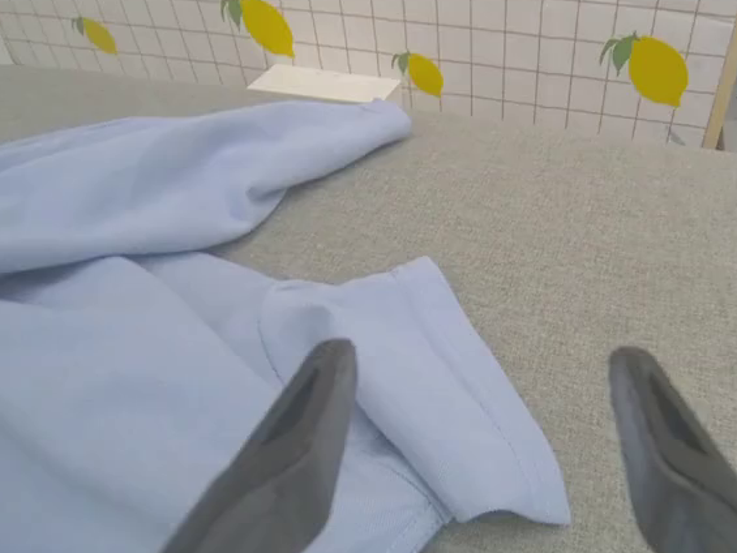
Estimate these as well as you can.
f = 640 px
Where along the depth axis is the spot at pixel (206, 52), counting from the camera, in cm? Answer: 111.4 cm.
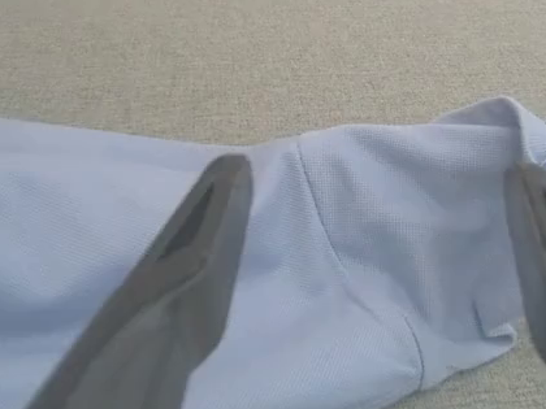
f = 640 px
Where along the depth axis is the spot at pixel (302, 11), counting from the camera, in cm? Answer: 37.8 cm.
